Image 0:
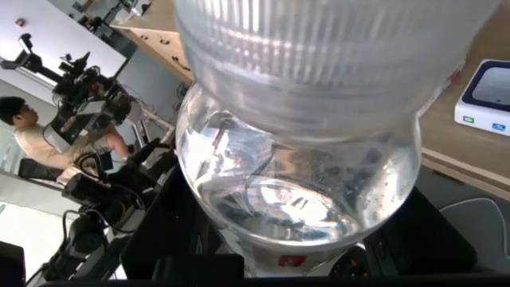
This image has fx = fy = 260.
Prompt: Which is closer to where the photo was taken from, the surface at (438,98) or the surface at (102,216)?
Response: The surface at (102,216).

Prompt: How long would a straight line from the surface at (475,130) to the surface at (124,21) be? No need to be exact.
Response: 1594 millimetres.

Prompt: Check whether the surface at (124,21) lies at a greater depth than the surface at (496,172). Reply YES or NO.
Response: YES.

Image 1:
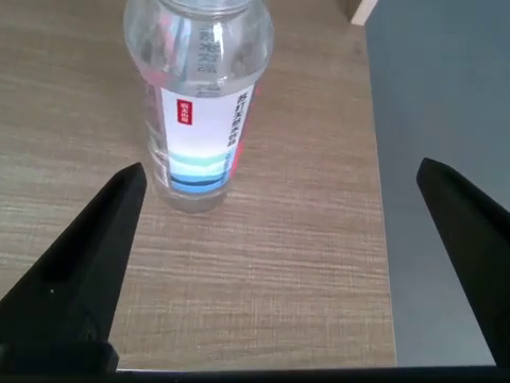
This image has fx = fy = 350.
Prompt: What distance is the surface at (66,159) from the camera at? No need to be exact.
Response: 266 millimetres.

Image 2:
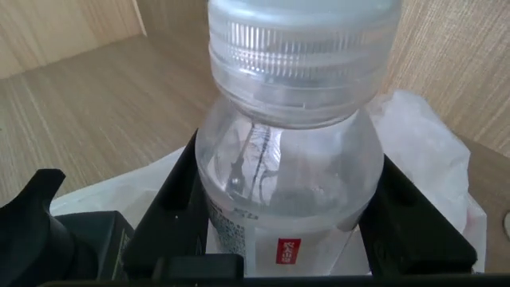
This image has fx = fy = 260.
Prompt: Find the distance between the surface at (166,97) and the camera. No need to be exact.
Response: 337 millimetres.

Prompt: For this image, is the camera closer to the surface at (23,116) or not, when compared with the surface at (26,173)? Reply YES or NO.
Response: NO.

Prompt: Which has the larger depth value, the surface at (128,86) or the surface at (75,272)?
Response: The surface at (128,86).

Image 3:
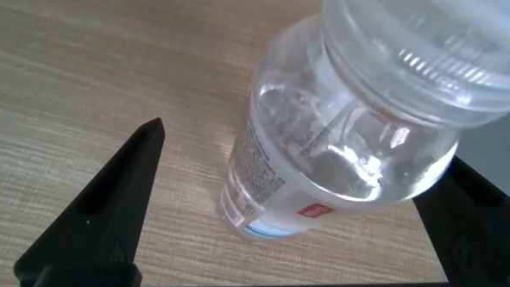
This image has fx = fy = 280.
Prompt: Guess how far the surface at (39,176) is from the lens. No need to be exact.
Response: 199 millimetres.

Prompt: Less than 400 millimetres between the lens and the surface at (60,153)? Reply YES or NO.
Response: YES.

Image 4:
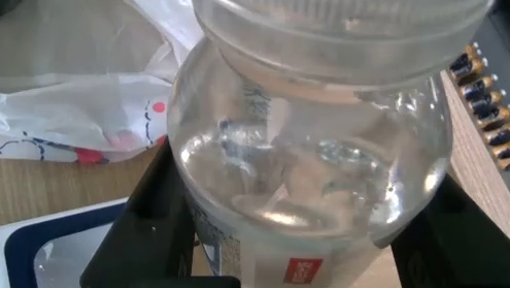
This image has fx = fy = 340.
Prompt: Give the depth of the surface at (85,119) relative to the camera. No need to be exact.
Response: 271 millimetres.

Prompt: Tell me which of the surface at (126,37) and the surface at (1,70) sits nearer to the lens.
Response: The surface at (1,70).

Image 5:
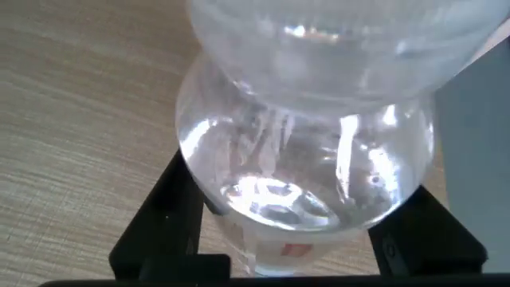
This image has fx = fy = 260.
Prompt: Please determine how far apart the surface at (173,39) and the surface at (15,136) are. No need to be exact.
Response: 158 millimetres.

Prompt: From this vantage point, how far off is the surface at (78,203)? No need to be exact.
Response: 187 millimetres.

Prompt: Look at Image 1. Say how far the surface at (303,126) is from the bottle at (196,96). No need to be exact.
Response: 186 millimetres.

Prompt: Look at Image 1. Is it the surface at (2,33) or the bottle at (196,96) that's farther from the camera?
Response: The surface at (2,33).

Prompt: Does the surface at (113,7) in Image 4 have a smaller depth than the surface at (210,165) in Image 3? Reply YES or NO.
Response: NO.

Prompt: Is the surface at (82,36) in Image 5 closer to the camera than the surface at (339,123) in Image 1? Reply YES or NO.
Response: YES.

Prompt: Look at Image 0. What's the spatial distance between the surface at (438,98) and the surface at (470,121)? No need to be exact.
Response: 94 millimetres.

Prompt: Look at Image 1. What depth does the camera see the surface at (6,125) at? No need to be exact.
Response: 266 millimetres.

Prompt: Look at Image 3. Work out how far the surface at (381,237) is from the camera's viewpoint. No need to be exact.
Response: 237 millimetres.

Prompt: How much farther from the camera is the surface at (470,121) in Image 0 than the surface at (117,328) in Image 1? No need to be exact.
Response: 275 millimetres.

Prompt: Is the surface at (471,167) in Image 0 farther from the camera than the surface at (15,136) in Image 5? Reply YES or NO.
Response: YES.

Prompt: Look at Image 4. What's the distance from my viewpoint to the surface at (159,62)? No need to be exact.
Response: 332 millimetres.

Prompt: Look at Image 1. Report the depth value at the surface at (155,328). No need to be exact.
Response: 235 millimetres.

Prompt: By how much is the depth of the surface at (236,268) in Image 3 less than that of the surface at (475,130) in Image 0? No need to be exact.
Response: 307 millimetres.

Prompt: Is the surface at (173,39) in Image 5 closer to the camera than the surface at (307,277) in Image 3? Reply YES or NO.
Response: NO.

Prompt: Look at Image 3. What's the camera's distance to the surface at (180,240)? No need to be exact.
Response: 200 millimetres.

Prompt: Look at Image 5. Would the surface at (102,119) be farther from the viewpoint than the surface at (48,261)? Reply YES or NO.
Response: YES.

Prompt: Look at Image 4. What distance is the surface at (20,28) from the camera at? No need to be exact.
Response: 291 millimetres.

